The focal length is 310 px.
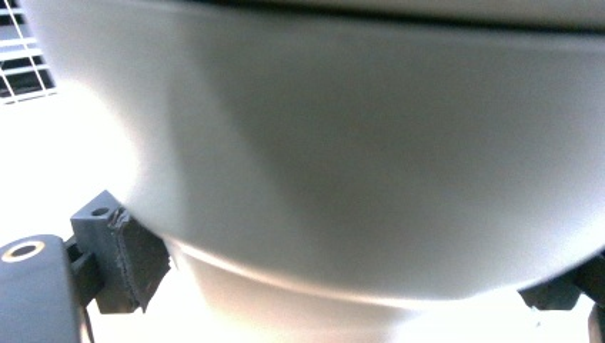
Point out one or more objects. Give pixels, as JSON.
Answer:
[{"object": "cup wall", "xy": [357, 156]}]

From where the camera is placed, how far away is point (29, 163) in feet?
0.981

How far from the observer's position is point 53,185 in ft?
0.915

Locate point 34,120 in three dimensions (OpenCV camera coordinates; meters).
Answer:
(-0.315, -0.060, 0.362)

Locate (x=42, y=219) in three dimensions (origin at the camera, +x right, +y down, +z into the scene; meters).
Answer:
(-0.210, 0.038, 0.247)

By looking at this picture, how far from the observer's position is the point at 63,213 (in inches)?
10.02

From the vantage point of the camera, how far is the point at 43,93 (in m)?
0.413

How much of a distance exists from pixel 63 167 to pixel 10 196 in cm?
4.6

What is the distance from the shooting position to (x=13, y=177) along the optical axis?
0.924 ft

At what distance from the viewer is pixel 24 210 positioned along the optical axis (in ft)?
0.828

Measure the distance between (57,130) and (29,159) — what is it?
0.057 m

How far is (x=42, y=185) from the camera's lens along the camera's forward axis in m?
0.277

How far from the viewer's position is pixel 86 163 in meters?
0.307
